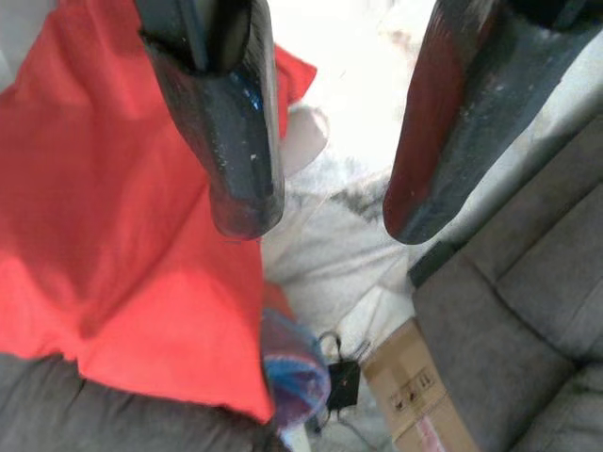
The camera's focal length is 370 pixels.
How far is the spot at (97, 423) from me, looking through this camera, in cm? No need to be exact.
29 cm
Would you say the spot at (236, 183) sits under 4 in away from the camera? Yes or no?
yes
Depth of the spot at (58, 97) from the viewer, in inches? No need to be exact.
15 in
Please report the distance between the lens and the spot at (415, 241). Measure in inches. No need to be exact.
4 in
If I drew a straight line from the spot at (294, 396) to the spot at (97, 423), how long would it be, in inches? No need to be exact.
22 in
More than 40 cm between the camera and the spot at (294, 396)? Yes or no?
yes
